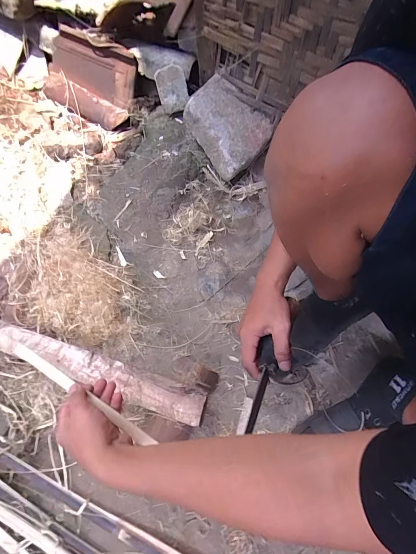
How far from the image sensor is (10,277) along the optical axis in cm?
72.7

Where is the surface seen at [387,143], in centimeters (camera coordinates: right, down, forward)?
(11.2, -8.3, 19.9)

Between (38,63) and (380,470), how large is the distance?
1245 millimetres

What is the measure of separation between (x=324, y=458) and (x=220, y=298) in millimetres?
435

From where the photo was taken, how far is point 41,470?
1.907 feet

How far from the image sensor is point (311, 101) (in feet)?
0.739

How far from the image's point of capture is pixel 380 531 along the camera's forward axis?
226 millimetres

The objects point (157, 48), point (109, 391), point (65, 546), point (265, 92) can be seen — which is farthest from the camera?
point (157, 48)

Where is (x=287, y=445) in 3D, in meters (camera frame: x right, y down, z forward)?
(0.077, 0.163, 0.309)

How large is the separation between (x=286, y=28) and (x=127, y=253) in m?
0.549

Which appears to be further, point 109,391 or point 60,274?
point 60,274

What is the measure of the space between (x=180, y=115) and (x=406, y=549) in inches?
36.23

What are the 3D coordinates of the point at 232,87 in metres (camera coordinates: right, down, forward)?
(0.057, -0.441, 0.745)

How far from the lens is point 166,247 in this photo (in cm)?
74.2

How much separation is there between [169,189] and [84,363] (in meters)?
0.428

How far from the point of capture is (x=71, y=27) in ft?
2.771

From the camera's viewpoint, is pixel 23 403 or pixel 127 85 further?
pixel 127 85

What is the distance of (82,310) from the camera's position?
66.4cm

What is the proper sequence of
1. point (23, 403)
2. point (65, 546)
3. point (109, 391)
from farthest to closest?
point (23, 403), point (65, 546), point (109, 391)

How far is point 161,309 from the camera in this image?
27.13 inches

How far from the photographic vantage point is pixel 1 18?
0.880m

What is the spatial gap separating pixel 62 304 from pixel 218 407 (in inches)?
15.04

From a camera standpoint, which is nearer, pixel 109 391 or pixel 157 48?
pixel 109 391
